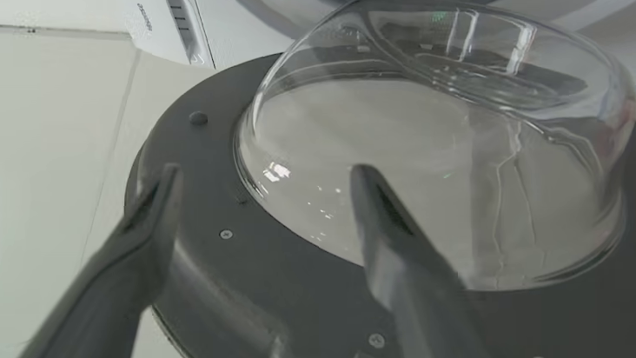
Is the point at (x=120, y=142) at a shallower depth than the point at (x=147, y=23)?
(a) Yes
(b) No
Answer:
(b)
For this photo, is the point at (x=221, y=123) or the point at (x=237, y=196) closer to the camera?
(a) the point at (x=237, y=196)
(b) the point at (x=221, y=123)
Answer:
(a)
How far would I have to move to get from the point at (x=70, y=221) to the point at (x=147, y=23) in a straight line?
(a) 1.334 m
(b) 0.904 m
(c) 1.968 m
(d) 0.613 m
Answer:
(b)
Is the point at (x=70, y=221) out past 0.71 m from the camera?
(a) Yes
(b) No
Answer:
(a)
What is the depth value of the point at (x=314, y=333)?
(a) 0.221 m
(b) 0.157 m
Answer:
(a)
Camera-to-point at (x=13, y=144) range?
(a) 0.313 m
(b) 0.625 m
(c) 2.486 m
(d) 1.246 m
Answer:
(d)
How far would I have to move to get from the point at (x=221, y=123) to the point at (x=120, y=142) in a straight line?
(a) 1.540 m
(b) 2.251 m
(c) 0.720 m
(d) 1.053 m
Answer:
(d)
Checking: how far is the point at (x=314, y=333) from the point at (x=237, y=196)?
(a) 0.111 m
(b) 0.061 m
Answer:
(a)
